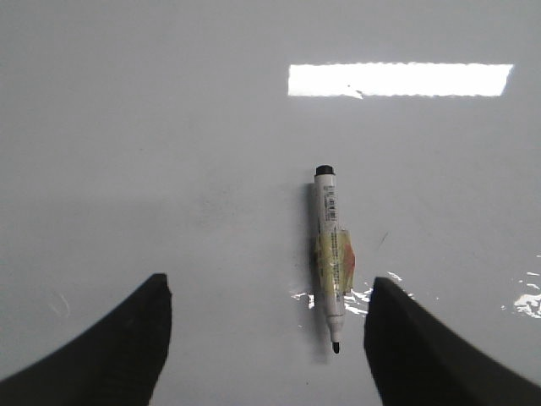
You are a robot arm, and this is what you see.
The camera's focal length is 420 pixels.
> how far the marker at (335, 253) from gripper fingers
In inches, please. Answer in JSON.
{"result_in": 7.2}
